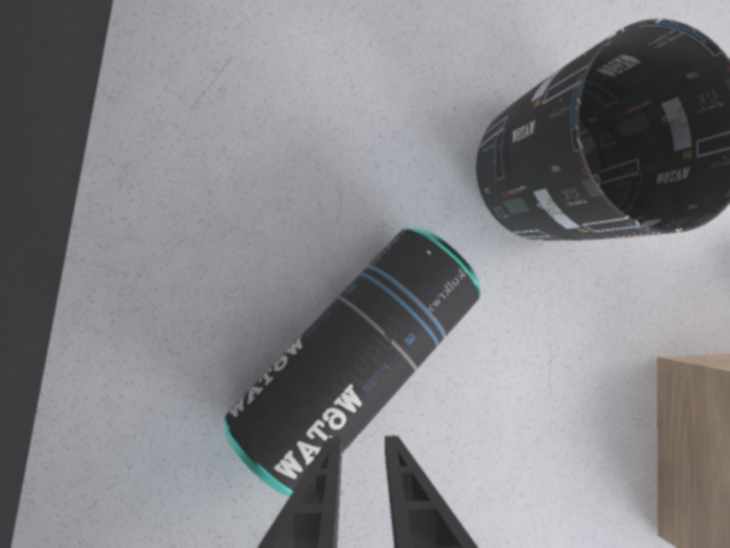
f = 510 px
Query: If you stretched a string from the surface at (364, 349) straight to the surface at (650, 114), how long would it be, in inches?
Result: 7.8
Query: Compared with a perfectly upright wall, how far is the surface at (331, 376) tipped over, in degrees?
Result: 70
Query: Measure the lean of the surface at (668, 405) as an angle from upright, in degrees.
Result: 0
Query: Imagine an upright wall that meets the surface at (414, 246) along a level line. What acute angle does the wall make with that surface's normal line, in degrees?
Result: 49
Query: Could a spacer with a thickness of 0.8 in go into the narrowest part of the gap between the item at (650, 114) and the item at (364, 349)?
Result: yes
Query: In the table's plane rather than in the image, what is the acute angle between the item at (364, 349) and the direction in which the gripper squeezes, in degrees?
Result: 44
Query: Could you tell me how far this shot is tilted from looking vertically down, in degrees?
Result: 14
